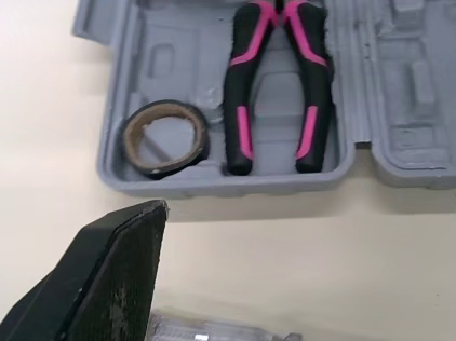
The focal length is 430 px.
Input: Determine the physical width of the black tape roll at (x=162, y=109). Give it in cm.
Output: 4.2 centimeters
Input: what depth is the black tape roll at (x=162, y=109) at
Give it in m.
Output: 0.216 meters
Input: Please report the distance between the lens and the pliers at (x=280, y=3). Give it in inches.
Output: 9.2 inches
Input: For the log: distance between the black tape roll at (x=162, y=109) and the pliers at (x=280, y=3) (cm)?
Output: 8.7 centimeters
